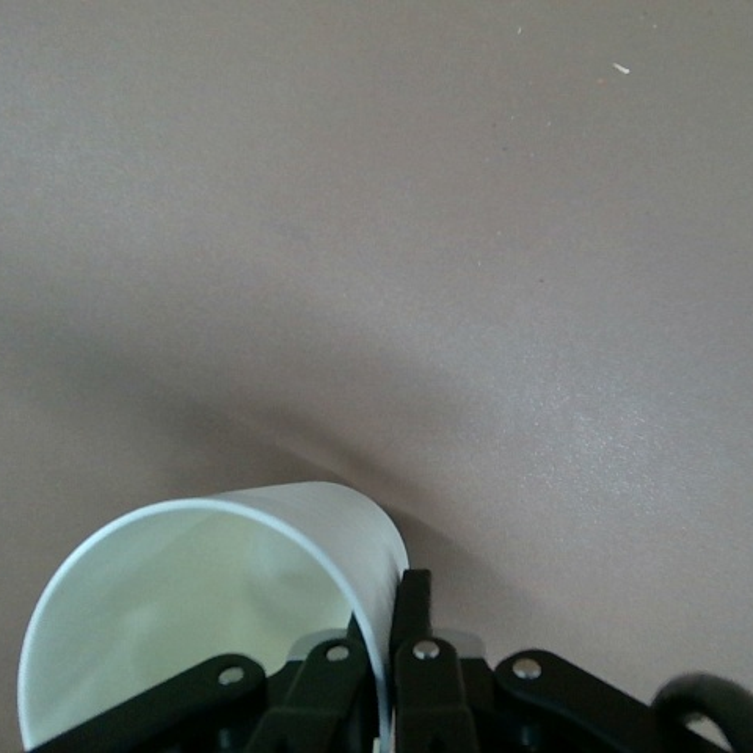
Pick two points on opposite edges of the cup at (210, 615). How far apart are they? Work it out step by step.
True size: about 7.8 cm
Opposite edges: (33, 615), (391, 615)
Size in the image = 391 - 33 = 358 px
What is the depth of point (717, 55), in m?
0.215
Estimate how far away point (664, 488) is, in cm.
20.9
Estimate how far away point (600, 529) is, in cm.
20.8
